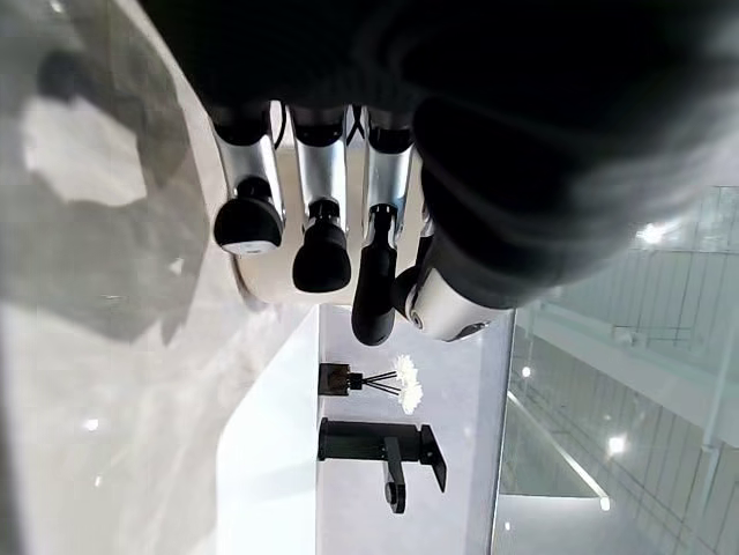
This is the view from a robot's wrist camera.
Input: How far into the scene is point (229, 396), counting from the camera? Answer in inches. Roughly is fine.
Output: 7 in
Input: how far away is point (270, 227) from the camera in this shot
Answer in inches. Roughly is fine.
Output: 5 in
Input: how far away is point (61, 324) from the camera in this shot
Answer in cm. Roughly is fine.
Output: 8 cm
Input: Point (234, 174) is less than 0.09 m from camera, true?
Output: no
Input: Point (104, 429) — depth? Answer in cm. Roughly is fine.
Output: 10 cm
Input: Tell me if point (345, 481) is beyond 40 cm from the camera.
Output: yes
